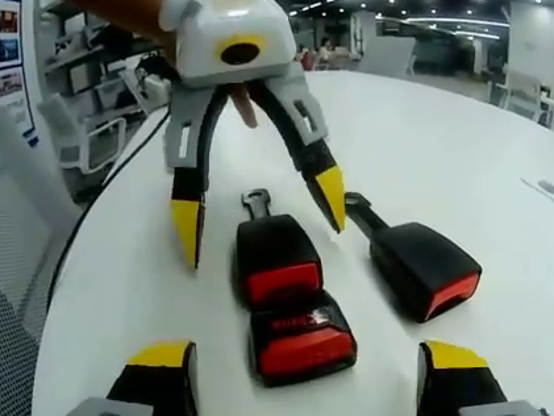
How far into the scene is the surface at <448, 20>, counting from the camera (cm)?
399.0

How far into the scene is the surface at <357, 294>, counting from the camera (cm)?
18.0

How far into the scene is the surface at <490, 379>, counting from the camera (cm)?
5.7

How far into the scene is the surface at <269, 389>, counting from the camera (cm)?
12.7

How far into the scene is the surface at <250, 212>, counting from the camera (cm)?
28.3

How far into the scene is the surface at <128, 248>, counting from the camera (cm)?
25.1

